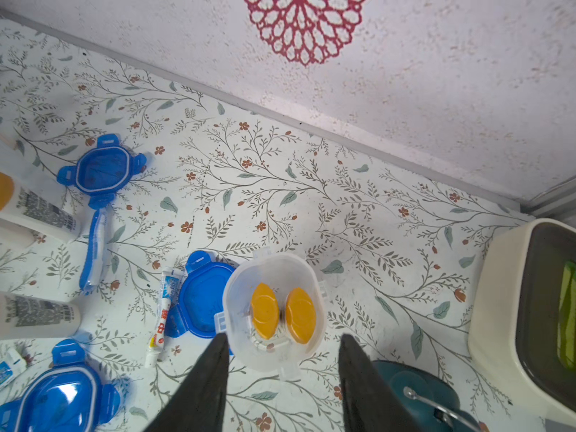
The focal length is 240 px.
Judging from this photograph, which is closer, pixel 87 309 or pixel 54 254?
pixel 87 309

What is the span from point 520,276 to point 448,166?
0.706ft

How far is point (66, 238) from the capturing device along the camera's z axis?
1.050ft

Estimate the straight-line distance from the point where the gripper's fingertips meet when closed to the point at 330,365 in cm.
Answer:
24.1

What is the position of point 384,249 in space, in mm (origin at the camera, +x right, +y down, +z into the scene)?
(141, 45, 358)

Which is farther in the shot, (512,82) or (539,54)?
(512,82)

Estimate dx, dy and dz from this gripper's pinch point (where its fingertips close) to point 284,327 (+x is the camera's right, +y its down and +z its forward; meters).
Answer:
(-0.002, 0.041, 0.116)

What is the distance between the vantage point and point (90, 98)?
43.5 centimetres

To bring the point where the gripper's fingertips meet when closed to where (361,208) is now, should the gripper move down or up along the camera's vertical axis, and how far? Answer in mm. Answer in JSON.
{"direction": "up", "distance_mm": 60}

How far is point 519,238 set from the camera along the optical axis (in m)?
0.312

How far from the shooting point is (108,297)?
12.19 inches

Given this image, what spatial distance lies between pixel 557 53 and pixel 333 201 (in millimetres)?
295

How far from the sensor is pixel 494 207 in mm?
399

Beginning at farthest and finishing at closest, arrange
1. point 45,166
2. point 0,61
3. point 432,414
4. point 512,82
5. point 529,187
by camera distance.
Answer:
point 0,61, point 529,187, point 45,166, point 512,82, point 432,414

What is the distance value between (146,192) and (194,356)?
0.233 m

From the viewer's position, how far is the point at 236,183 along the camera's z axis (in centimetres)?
38.7

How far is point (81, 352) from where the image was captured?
0.281 m

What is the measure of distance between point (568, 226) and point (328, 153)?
1.067 ft

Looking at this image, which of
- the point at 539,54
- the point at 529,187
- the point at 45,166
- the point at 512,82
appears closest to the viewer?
the point at 539,54

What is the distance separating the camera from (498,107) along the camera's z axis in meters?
0.337

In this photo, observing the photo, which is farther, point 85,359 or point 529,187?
point 529,187

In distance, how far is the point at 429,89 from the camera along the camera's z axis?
1.150ft

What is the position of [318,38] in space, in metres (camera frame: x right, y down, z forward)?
(0.044, -0.243, 0.349)

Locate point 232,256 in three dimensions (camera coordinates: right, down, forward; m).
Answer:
(-0.079, 0.053, 0.341)

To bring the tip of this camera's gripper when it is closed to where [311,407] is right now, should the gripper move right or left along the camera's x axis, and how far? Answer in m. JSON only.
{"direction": "right", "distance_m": 0.028}

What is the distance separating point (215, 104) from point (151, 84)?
136 mm

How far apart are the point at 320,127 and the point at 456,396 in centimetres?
40.4
